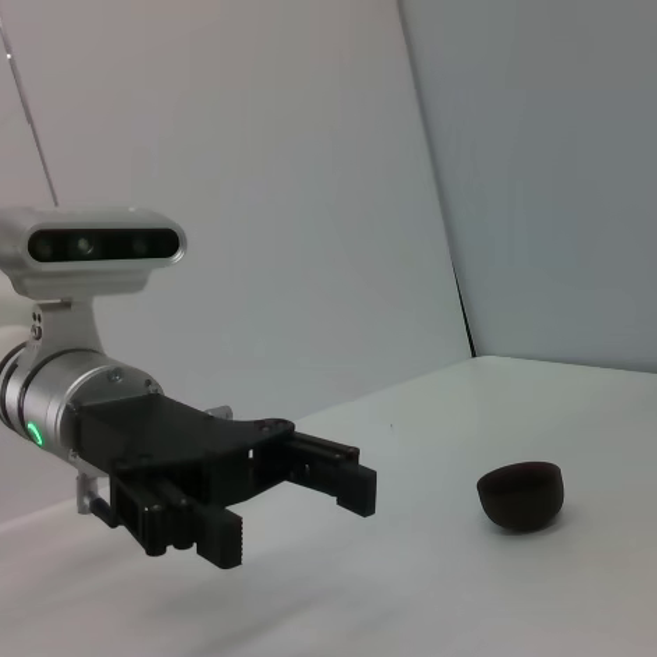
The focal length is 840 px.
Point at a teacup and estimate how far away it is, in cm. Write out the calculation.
Pixel: (523, 494)
Edges: (481, 505), (562, 491)
Apparent size = sqrt((562 - 481)^2 + (505 - 491)^2) = 82 px
Real size ≈ 4.9 cm
Distance = focal length * real size / apparent size = 840 * 4.9 / 82 = 50.2 cm
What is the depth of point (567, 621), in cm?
39.7
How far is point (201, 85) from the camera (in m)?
0.849
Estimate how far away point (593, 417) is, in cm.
68.7
